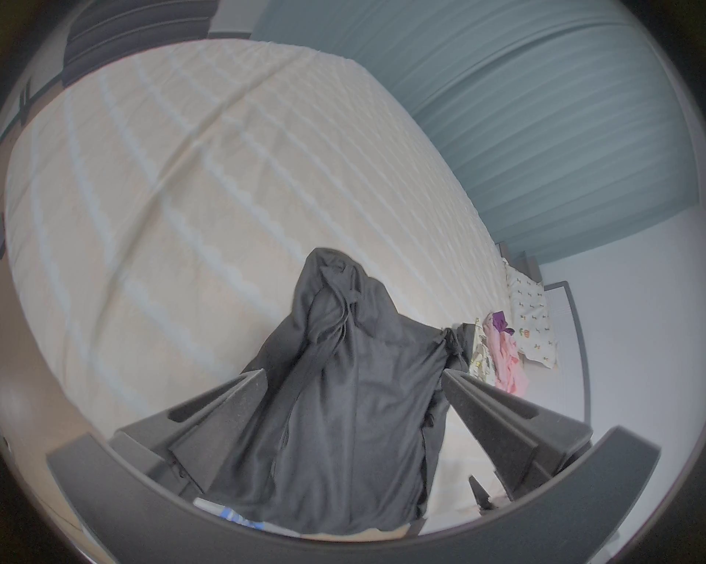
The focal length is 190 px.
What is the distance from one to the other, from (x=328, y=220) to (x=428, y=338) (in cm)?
27.3

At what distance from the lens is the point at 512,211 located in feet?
3.795

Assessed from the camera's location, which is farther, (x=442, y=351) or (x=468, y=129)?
(x=468, y=129)

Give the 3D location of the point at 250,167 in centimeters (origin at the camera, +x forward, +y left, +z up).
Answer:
(21.2, 13.5, 15.3)

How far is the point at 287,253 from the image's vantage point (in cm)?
22.0

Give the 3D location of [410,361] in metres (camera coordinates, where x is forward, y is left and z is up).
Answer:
(0.298, -0.098, -0.134)

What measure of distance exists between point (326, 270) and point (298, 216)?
8.3cm

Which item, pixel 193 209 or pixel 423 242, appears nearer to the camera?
pixel 193 209

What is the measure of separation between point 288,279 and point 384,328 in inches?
5.85

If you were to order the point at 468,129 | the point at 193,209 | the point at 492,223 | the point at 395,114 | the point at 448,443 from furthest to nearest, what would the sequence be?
1. the point at 492,223
2. the point at 468,129
3. the point at 395,114
4. the point at 448,443
5. the point at 193,209

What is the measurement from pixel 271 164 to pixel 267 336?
23.1 centimetres

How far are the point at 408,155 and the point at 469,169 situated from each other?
3.097ft

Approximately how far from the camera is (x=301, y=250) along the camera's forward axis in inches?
9.18

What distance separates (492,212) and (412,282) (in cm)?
144.3

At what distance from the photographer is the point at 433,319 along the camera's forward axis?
379 mm

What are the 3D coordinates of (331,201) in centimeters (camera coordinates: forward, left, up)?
(28.5, 3.3, 12.7)

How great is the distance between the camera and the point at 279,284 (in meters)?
0.205

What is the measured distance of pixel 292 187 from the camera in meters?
0.248

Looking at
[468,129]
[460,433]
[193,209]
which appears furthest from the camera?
[468,129]

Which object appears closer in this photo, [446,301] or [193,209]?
[193,209]

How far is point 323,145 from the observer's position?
311mm

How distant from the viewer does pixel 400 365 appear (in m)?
0.281

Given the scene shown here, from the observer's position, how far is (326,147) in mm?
314
